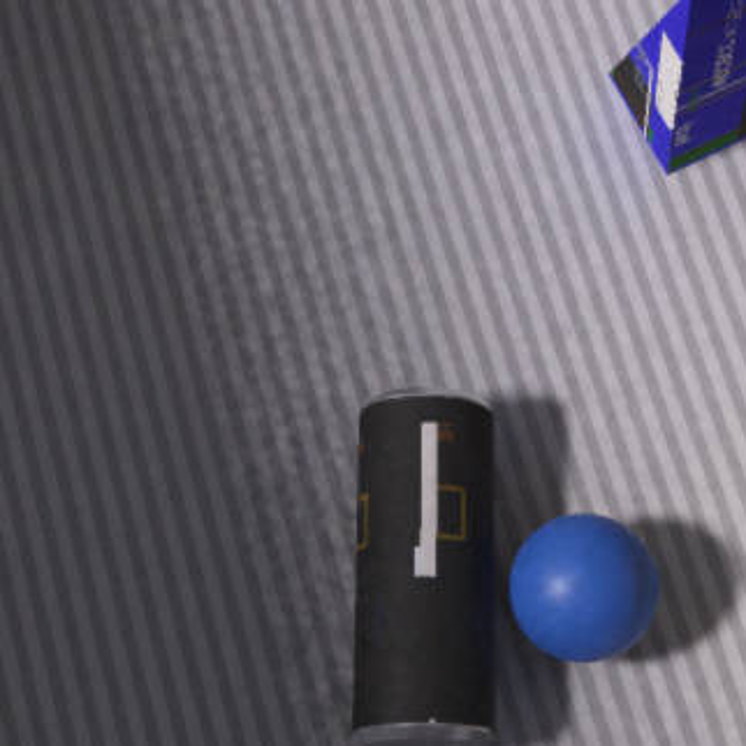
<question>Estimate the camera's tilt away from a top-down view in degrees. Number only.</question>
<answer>20</answer>
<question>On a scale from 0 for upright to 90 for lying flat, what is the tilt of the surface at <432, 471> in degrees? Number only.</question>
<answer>82</answer>
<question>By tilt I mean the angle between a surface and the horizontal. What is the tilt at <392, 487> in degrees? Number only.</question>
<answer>25</answer>
